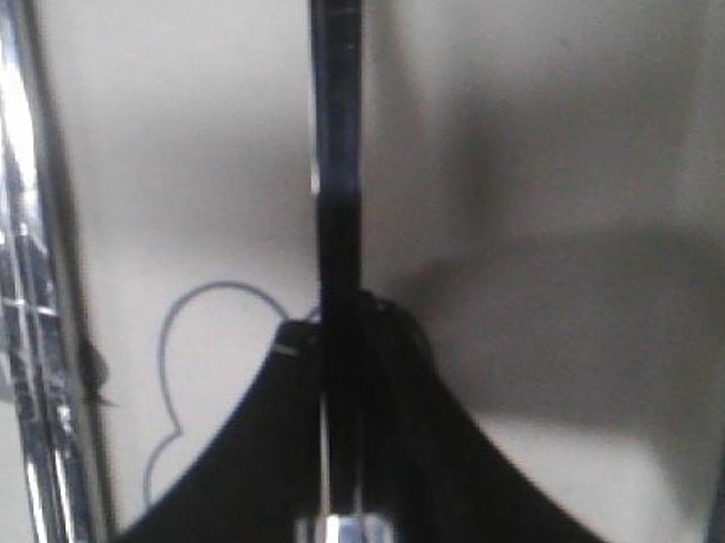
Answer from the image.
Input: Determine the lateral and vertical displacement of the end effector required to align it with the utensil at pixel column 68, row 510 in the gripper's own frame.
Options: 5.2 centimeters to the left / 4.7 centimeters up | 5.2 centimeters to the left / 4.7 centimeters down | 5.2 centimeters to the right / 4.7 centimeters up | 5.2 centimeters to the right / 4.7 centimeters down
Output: 5.2 centimeters to the left / 4.7 centimeters down
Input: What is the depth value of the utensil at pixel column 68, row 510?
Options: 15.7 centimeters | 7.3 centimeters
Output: 15.7 centimeters
